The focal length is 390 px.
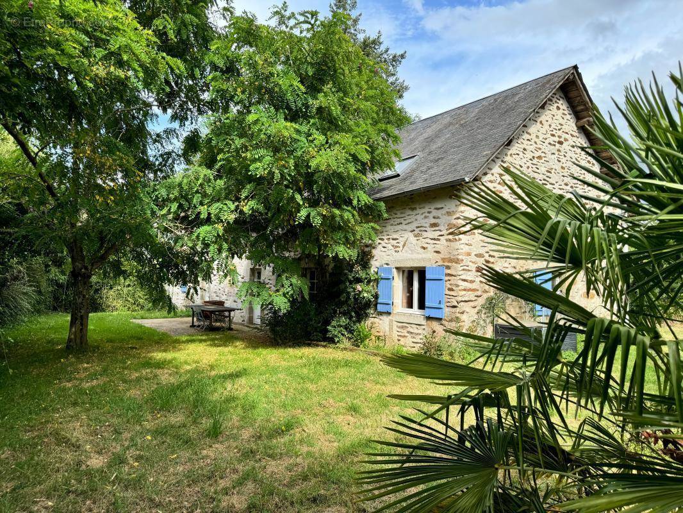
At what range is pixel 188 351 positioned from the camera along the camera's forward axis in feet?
29.2

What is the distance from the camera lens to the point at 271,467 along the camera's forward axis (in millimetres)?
3438

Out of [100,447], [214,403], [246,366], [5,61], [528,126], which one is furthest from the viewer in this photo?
[528,126]

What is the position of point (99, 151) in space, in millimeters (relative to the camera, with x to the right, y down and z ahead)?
(-3199, -1394, 5164)

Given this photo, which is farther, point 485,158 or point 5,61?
point 485,158

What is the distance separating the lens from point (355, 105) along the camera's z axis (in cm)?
833

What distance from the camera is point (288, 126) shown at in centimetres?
727

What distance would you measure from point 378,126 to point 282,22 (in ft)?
10.0

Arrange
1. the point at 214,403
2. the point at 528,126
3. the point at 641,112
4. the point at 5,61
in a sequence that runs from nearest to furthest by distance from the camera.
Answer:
1. the point at 641,112
2. the point at 5,61
3. the point at 214,403
4. the point at 528,126

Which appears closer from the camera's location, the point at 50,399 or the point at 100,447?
the point at 100,447

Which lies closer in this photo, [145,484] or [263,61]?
[145,484]

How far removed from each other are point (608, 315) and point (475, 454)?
9.80m

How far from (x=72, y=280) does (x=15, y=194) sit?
2.32m

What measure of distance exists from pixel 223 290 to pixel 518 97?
12.8 meters

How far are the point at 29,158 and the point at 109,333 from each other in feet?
22.8

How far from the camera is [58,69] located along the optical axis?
329 cm

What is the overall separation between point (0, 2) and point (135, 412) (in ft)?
13.6

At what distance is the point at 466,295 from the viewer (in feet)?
26.6

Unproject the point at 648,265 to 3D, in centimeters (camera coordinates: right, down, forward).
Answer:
(144, 4, 183)

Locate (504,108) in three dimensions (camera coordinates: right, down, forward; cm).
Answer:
(420, -380, 1005)

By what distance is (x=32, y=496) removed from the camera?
9.50ft

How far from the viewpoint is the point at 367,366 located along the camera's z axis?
7445 mm

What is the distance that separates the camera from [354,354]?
28.6ft
